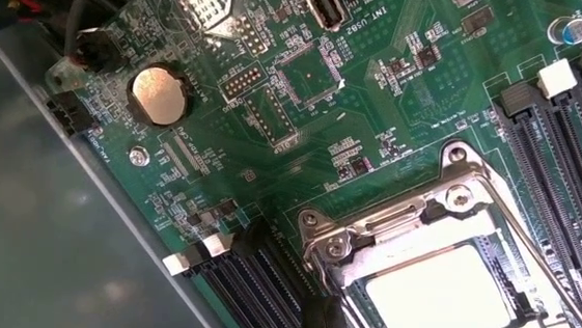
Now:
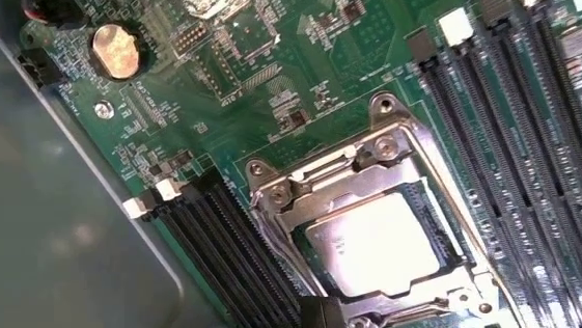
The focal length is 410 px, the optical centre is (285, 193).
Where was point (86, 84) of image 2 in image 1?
[119, 129]
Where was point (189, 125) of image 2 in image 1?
[235, 172]
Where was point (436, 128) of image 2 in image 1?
[511, 176]
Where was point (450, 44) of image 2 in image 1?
[549, 95]
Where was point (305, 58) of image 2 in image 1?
[372, 104]
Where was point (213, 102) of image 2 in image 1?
[264, 149]
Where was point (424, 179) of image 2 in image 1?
[499, 230]
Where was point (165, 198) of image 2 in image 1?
[213, 254]
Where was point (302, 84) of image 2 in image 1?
[366, 131]
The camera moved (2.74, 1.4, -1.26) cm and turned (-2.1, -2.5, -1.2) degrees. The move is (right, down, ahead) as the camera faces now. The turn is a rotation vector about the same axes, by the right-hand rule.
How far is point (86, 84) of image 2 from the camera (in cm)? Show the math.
Same point in image 1: (119, 129)
Lens distortion: small
Without the rotation = (119, 129) rotated by (2.1, 2.5, 1.2) degrees = (140, 111)
Shift in x = 140 - 86 = 54 px
Pixels from centre = 140 - 285 = -145 px
Depth = (focal length * move right - pixels from centre * move ahead) / shift = (410 * 2.74 - (-145) * (-1.26)) / 54 = (1123.4 - 182.7) / 54 = 940.7 / 54 = 17.4 cm
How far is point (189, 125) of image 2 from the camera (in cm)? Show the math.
Same point in image 1: (235, 172)
Lens distortion: small
Without the rotation = (235, 172) rotated by (2.1, 2.5, 1.2) degrees = (254, 156)
Shift in x = 254 - 189 = 65 px
Pixels from centre = 254 - 285 = -31 px
Depth = (focal length * move right - pixels from centre * move ahead) / shift = (410 * 2.74 - (-31) * (-1.26)) / 65 = (1123.4 - 39.06) / 65 = 1084.34 / 65 = 16.7 cm
